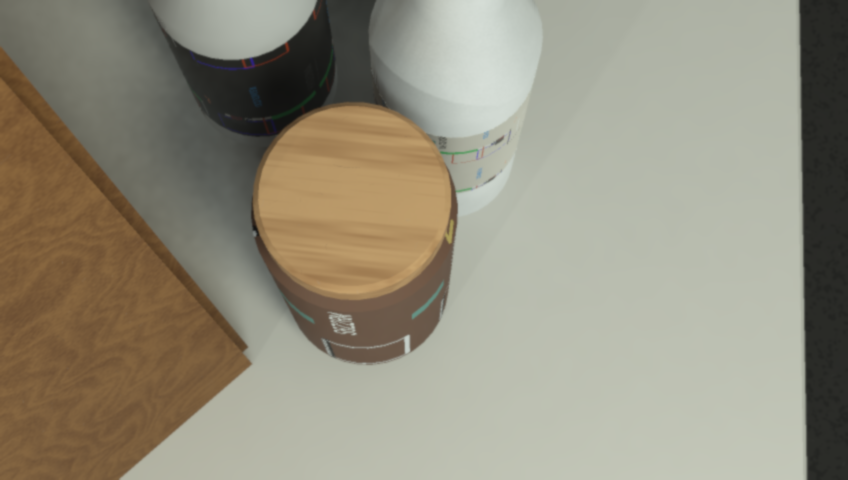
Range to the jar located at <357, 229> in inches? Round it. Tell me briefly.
Approximately 16 in.
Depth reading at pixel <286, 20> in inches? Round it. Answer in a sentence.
I'd say 18 in.
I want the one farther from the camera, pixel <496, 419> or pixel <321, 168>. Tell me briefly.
Pixel <496, 419>, I'd say.
